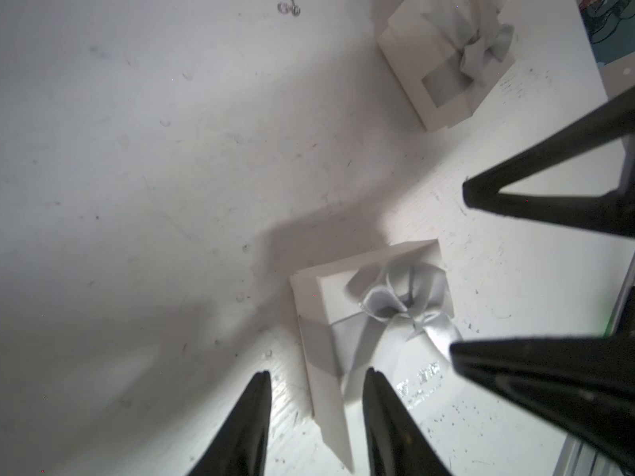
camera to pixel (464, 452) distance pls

I'd say 7.3 in.

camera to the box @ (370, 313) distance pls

I'd say 4.3 in.

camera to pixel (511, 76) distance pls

I'd say 10.1 in.

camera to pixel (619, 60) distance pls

I'd say 16.1 in.

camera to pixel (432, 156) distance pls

I'd say 7.5 in.

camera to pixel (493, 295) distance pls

I'd say 8.4 in.

